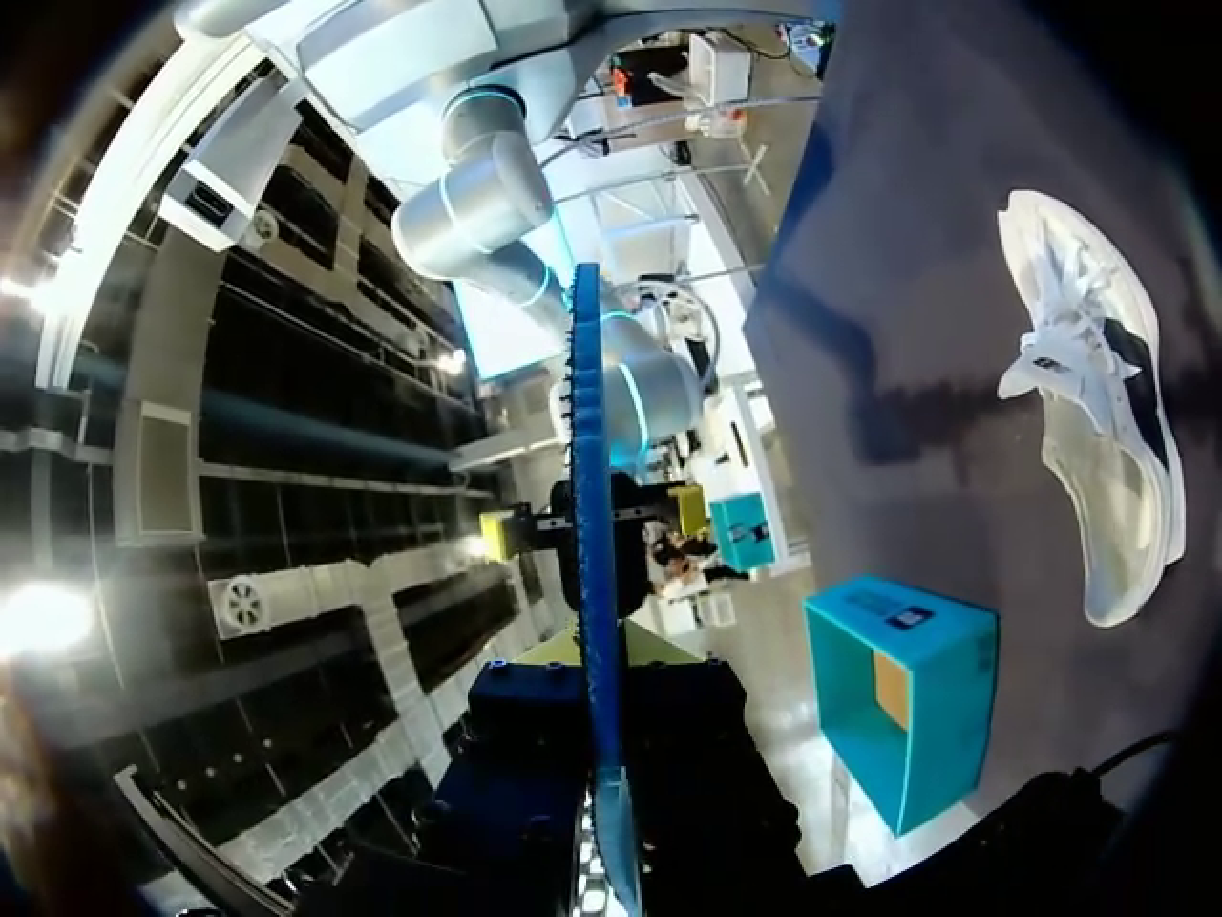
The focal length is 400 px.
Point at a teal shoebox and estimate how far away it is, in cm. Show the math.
Location: (739, 524)
Opposite edges: (732, 496), (750, 569)
Size in the image = √((750 − 732)² + (569 − 496)²) = 75 px
Actual size ≈ 29.3 cm
Distance from the camera = focal length × actual size ÷ size in the image = 400 × 29.3 ÷ 75 = 156.3 cm
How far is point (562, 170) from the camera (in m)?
2.832
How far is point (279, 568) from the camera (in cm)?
336.6
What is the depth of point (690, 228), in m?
3.009
